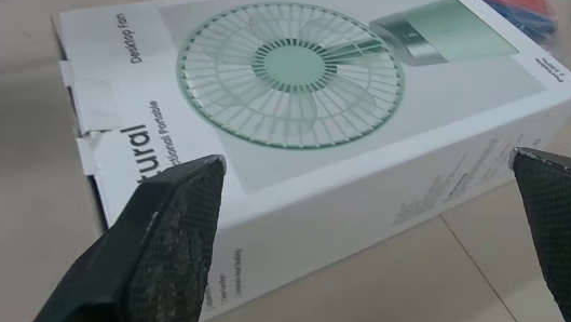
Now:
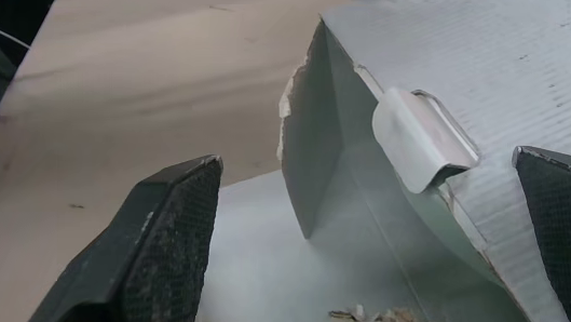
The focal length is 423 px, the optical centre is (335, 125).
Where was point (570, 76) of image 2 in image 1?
[224, 85]
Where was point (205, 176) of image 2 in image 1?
on the gripper
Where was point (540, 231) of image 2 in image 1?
on the gripper
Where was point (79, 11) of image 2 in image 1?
out of view
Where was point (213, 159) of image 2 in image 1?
on the gripper
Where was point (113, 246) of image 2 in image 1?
on the gripper
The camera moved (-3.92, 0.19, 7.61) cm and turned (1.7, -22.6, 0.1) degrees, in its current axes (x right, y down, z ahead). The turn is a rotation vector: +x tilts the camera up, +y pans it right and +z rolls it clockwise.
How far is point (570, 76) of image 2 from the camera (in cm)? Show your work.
In image 1: (224, 85)
Lens distortion: small
With the camera's turn undone = (224, 85) rotated by (-1.7, 22.6, -0.1) degrees = (394, 99)
Shift in x = 394 - 570 = -176 px
Pixels from centre = 394 - 335 = 59 px
Depth = (focal length * move right - pixels from centre * move ahead) / shift = (423 * (-3.92) - 59 * 7.61) / (-176) = (-1658.16 - 448.99) / (-176) = -2107.15 / (-176) = 12.0 cm
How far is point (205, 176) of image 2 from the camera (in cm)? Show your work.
In image 1: it moves with the camera, so can't triangulate
Depth by eye: about 9.0 cm
